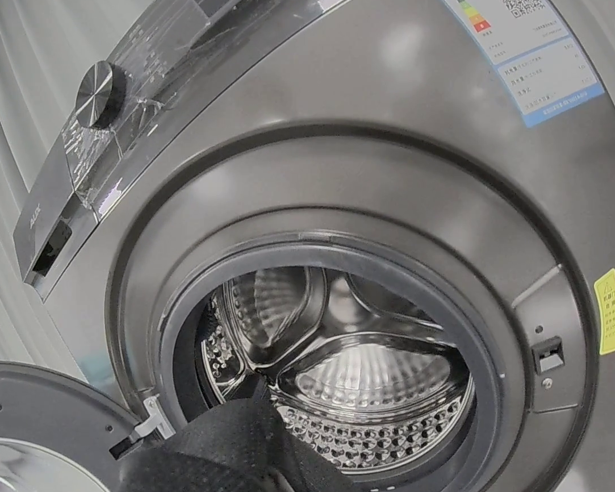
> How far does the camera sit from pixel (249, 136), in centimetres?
19.4 centimeters
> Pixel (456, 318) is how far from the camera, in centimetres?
18.2 centimeters
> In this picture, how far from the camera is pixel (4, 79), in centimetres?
92.0 centimeters
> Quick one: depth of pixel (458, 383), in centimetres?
46.8 centimeters
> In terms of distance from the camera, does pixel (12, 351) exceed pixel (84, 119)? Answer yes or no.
yes
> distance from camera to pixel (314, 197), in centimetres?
20.0 centimeters
